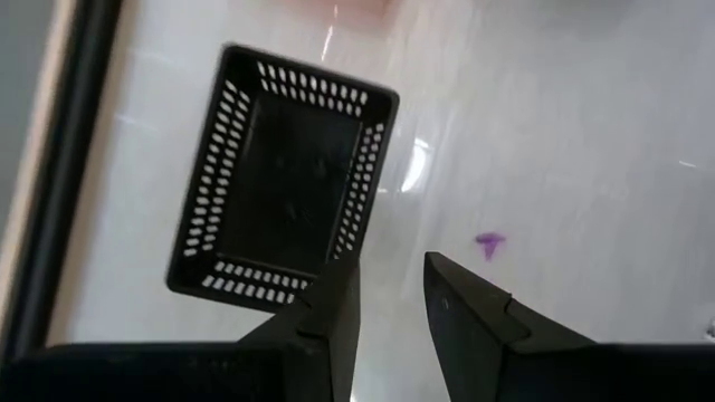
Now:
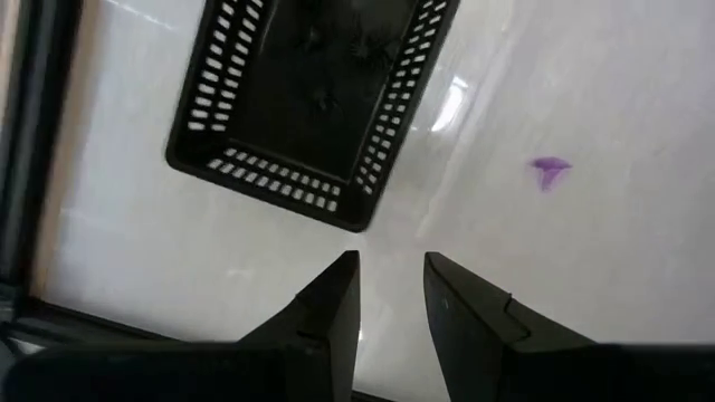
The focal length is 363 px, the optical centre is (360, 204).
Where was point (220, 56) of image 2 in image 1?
[207, 193]
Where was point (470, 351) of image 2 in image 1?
on the gripper
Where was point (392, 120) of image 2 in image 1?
[352, 225]
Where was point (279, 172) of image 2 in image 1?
[263, 278]
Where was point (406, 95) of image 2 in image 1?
[359, 205]
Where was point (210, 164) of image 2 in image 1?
[204, 282]
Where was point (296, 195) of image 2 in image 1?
[279, 298]
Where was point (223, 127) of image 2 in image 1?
[211, 246]
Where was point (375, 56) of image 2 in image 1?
[333, 172]
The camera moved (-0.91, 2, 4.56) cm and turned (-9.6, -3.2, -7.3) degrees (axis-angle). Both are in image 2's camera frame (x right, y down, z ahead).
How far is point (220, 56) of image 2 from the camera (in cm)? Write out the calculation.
In image 1: (207, 193)
Lens distortion: small
With the camera's turn undone = (207, 193) rotated by (9.6, 3.2, 7.3) degrees = (234, 114)
Parallax in y = 114 − 56 = 58 px
Pixels from centre = 114 − 204 = -90 px
Depth = (focal length × move down − pixels from centre × move ahead) ÷ parallax = (363 × 2 − (-90) × 4.56) ÷ 58 = (726 − (-410.4)) ÷ 58 = 1136.4 ÷ 58 = 19.6 cm
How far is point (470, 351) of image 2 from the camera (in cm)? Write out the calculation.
In image 1: it moves with the camera, so can't triangulate
Estimated depth ≈ 7.2 cm
